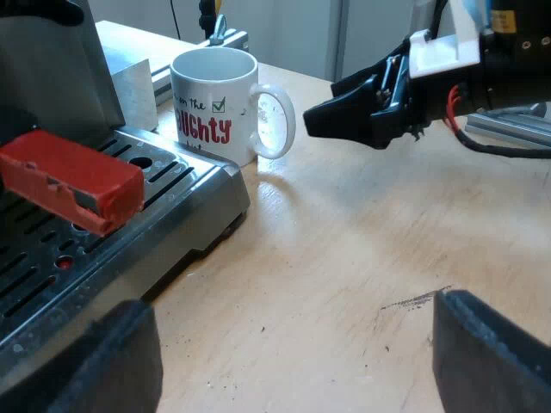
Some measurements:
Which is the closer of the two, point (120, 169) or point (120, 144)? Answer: point (120, 169)
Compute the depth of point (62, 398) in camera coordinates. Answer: 79mm
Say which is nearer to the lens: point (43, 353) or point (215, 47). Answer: point (43, 353)
